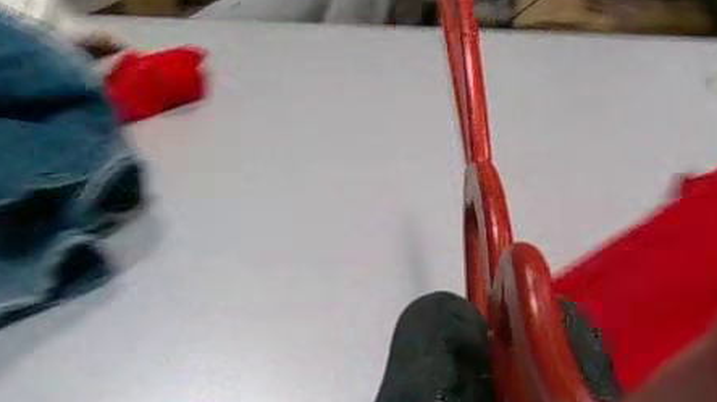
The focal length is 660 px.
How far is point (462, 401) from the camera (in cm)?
6.8
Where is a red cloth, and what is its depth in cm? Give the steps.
Position in the image: (150, 83)
Endpoints: (154, 53), (160, 112)
Apparent span = sqrt((160 - 154)^2 + (112 - 53)^2) = 59 px
Real span: about 5.1 cm
Distance from the camera = focal length * real span / apparent span = 660 * 5.1 / 59 = 57.1 cm
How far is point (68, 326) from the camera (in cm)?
32.3
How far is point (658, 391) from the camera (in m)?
0.061
